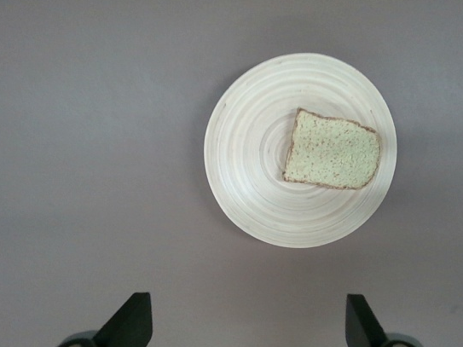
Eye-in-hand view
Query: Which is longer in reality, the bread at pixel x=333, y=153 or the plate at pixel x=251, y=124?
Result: the plate
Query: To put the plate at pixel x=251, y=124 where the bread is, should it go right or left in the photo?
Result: right
